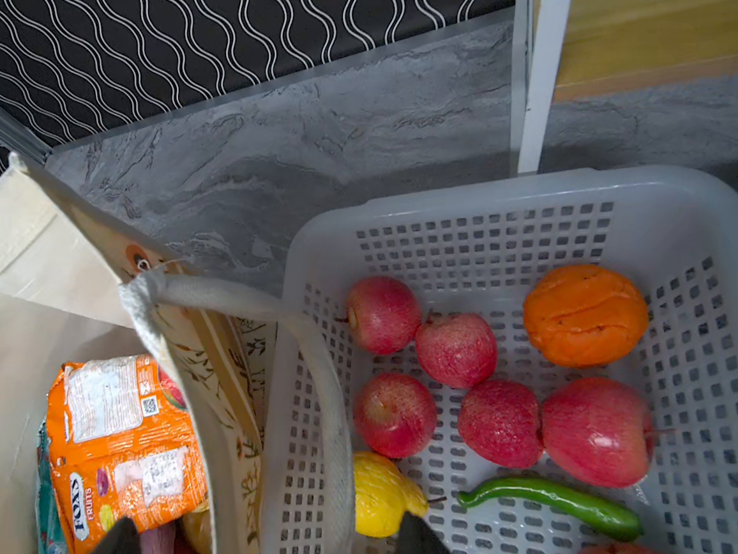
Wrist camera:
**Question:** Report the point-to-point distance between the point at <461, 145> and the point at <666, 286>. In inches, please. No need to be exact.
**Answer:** 8

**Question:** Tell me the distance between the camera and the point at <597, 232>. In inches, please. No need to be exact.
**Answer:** 13

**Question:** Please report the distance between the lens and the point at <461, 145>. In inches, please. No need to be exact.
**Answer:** 18

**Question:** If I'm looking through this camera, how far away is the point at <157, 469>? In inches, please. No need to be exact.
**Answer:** 10

